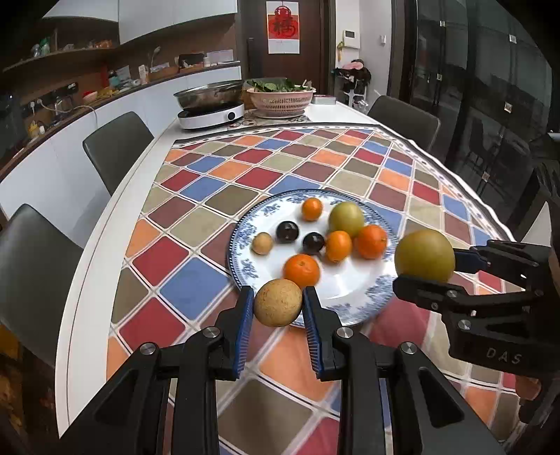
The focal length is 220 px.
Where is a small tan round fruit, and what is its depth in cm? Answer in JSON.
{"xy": [277, 307], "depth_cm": 10.8}
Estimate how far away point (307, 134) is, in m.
0.549
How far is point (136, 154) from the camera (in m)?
0.672
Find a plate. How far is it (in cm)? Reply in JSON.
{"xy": [356, 286], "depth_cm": 22.3}
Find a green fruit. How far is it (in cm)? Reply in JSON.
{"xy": [424, 253], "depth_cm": 11.7}
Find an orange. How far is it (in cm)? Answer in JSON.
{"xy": [300, 269], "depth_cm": 20.6}
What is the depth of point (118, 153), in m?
0.586
